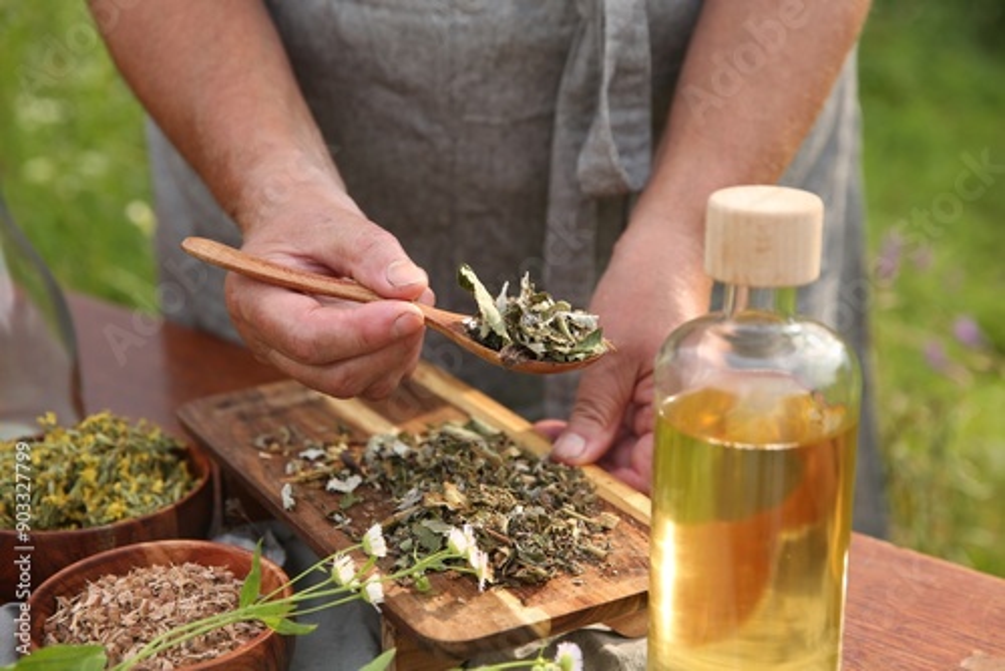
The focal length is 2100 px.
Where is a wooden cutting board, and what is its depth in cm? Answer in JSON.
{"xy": [449, 597], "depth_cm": 83.0}
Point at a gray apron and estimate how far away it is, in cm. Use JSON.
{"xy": [511, 157], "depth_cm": 115.6}
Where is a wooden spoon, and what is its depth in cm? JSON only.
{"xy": [362, 298], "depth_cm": 91.5}
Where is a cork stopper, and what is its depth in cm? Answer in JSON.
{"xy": [764, 236], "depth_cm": 73.5}
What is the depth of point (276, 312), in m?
0.920
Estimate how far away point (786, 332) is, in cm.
76.8
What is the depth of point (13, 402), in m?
1.021
